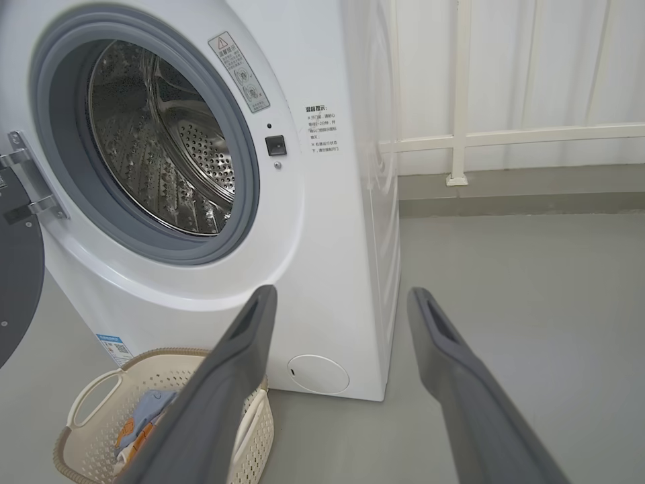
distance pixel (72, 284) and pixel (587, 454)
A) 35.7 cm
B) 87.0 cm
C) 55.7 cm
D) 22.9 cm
B
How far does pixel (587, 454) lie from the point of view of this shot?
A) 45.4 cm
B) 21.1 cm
A
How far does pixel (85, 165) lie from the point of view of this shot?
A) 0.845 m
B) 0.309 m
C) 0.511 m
C
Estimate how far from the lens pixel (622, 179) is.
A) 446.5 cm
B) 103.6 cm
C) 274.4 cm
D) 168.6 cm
B
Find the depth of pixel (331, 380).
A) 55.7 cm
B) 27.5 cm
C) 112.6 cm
A
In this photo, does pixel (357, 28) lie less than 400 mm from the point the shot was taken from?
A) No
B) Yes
B
